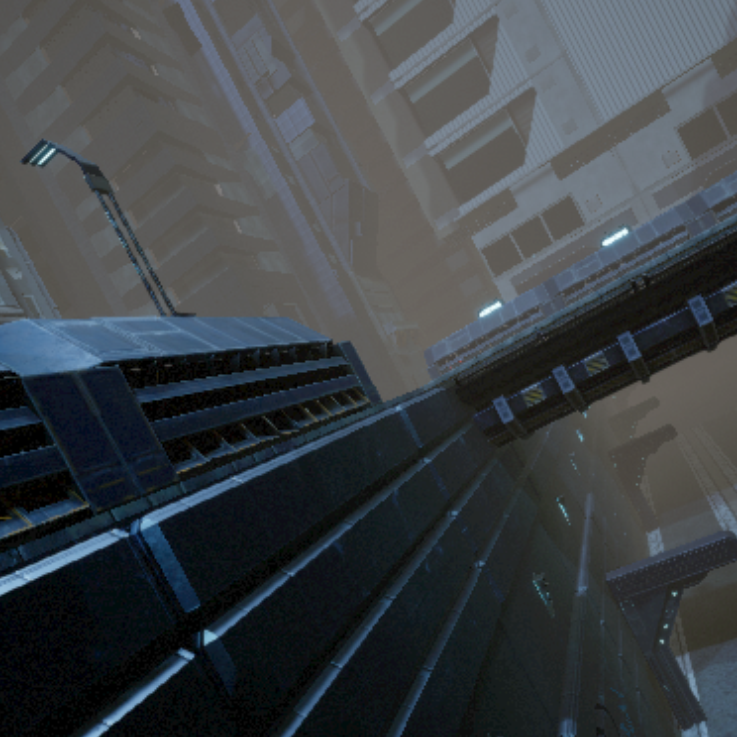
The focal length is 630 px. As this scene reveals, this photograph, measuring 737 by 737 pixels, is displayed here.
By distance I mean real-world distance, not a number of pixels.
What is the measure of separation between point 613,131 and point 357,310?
24.3 meters

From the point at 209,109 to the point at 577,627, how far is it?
48236 mm

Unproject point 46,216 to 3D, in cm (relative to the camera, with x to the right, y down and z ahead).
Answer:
(-2111, -962, 4404)

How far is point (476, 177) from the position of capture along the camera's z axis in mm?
53313

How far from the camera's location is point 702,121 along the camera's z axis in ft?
154

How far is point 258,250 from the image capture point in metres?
46.7

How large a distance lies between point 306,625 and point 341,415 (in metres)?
4.61

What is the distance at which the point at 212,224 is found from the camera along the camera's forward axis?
4405 centimetres

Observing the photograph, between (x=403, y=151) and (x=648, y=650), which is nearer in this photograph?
(x=648, y=650)

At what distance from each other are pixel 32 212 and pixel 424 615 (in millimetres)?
44080

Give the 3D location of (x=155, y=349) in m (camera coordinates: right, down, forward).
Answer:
(-2.15, -0.15, 6.57)

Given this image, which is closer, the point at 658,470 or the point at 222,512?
the point at 222,512

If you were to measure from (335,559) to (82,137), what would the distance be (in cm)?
4621

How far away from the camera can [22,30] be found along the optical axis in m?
45.9

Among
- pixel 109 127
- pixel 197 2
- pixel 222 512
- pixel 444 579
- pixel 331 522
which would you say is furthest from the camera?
pixel 197 2

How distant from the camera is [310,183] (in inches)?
2060

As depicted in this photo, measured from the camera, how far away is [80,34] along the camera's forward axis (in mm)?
44100

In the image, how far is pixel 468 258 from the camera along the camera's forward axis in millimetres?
67668

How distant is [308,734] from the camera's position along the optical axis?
4.62m

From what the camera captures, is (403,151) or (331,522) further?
(403,151)

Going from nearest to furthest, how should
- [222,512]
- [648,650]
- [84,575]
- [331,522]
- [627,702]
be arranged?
[84,575], [222,512], [331,522], [627,702], [648,650]

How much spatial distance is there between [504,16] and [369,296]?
2266cm

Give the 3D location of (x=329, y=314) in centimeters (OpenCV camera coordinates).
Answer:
(-289, -385, 4931)
